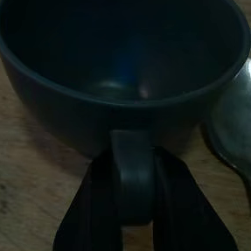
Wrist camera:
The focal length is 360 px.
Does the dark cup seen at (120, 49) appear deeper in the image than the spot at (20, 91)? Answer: Yes
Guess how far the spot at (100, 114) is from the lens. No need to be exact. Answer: 10 centimeters
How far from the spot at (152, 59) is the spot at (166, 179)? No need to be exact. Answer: 10 centimeters
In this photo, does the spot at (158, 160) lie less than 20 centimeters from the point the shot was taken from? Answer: Yes
